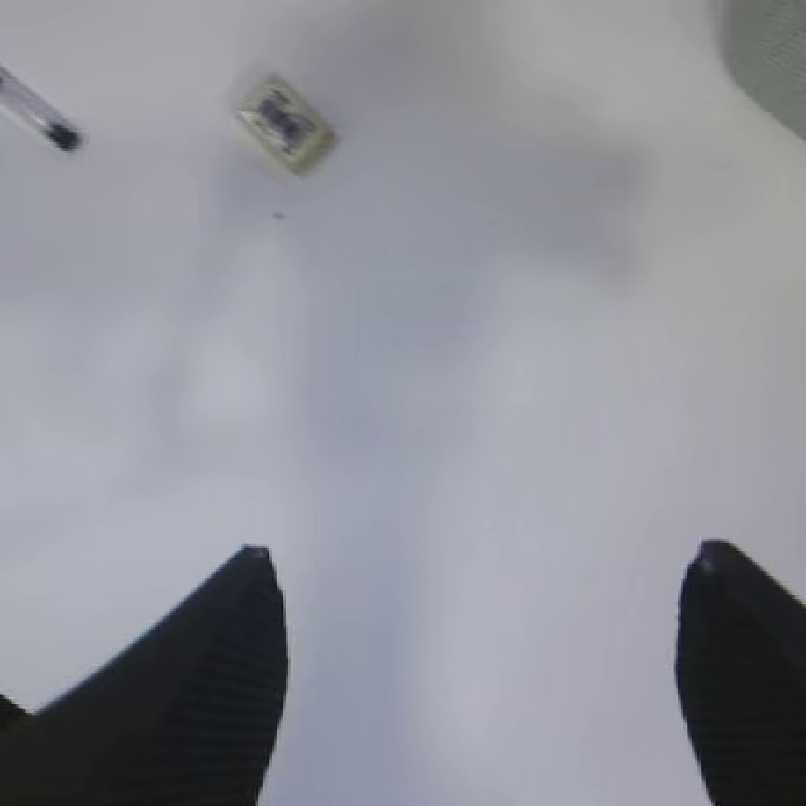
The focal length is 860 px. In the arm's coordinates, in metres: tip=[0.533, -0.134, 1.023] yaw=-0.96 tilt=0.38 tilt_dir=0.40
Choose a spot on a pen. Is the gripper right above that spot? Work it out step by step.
Pen: pixel (13, 95)
Going straight down, the gripper lands at: (418, 420)
Gap right in the picture ≈ -0.157 m
Gap up in the picture ≈ 0.128 m
Picture right, in the arm's axes = (cos(yaw), sin(yaw)) = (cos(-0.96), sin(-0.96)) = (0.574, -0.819)
Picture up, in the arm's axes = (-sin(yaw), cos(yaw)) = (0.819, 0.574)
Move = gap right × picture right + gap up × picture up = -0.157 × (0.574, -0.819) + 0.128 × (0.819, 0.574) = (0.015, 0.202) m
Target = tip + move = (0.533, -0.134) + (0.015, 0.202) = (0.548, 0.068) m
Distance to move = √(0.015² + 0.202²) = 0.203 m
Lined up (within 0.02 m)? 0.203 ≥ 0.02, so no
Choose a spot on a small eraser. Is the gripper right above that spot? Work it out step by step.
Small eraser: pixel (278, 115)
Going straight down, the gripper lands at: (418, 420)
Gap right in the picture ≈ -0.054 m
Gap up in the picture ≈ 0.121 m
Picture right, in the arm's axes = (cos(yaw), sin(yaw)) = (cos(-0.96), sin(-0.96)) = (0.574, -0.819)
Picture up, in the arm's axes = (-sin(yaw), cos(yaw)) = (0.819, 0.574)
Move = gap right × picture right + gap up × picture up = -0.054 × (0.574, -0.819) + 0.121 × (0.819, 0.574) = (0.068, 0.114) m
Target = tip + move = (0.533, -0.134) + (0.068, 0.114) = (0.601, -0.020) m
Distance to move = √(0.068² + 0.114²) = 0.133 m
Lined up (within 0.02 m)? 0.133 ≥ 0.02, so no
